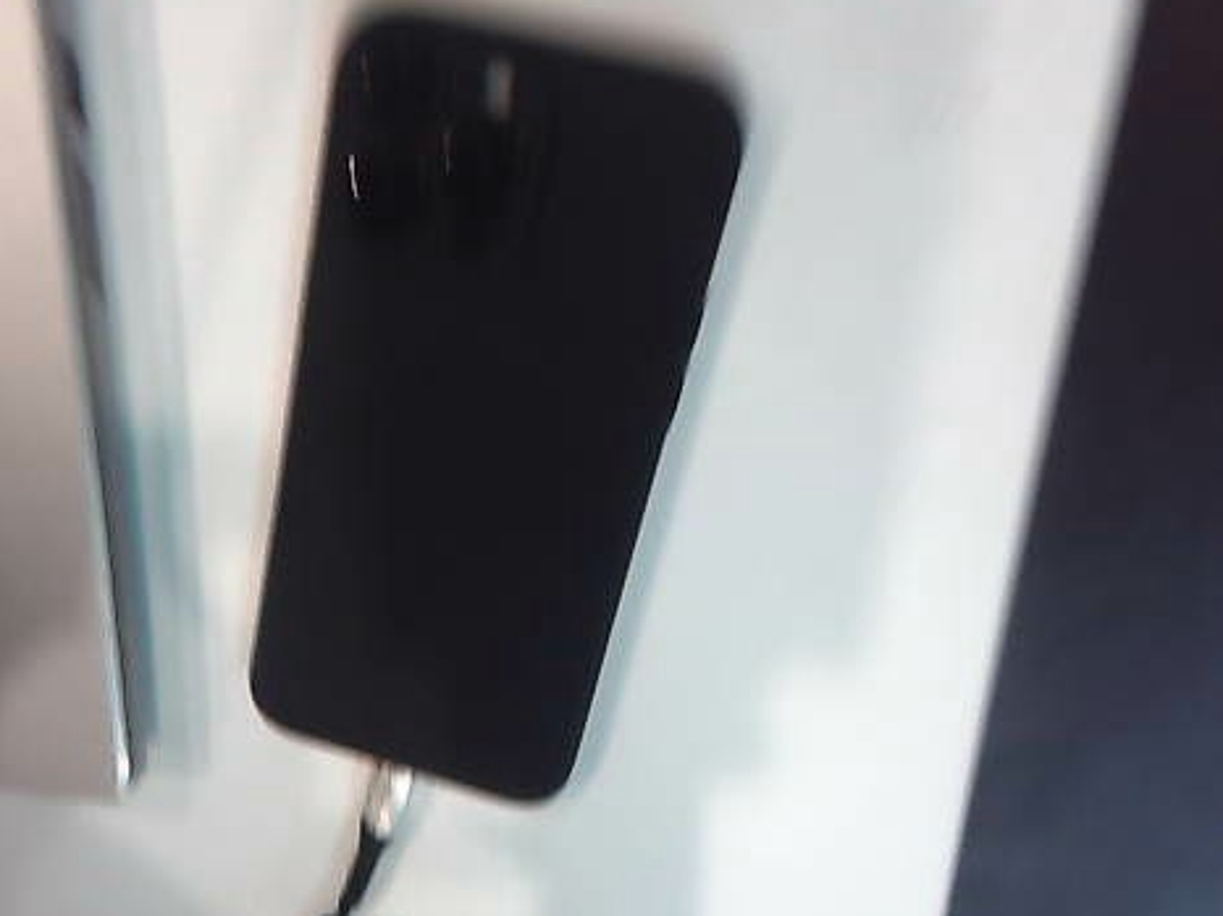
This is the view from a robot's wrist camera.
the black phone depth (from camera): 22.2 centimeters
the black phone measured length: 15.7 centimeters
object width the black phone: 7.5 centimeters
